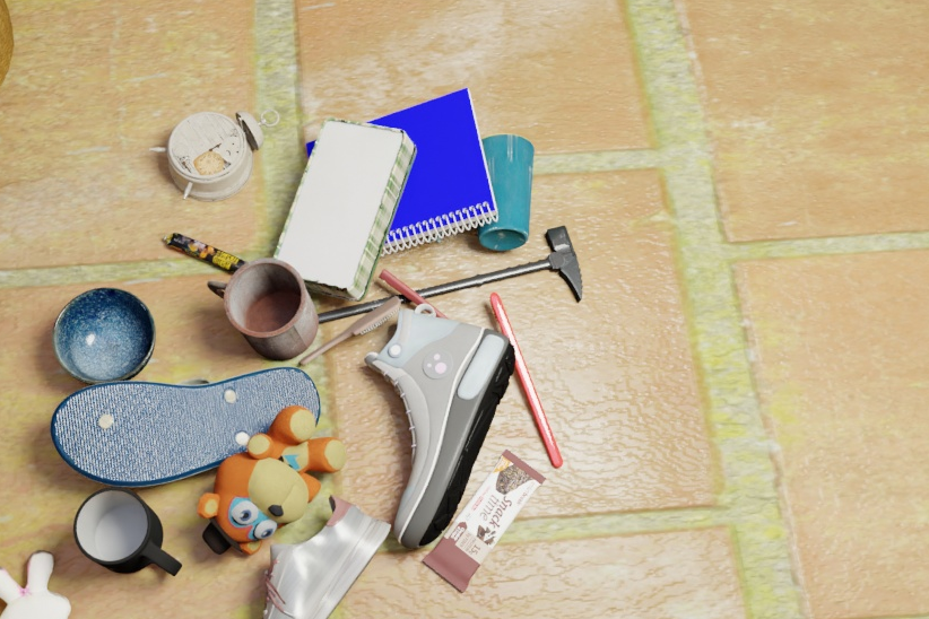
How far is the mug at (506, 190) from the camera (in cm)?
122.6
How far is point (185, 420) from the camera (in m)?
1.115
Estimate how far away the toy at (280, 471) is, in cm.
110.0
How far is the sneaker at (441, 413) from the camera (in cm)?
114.2
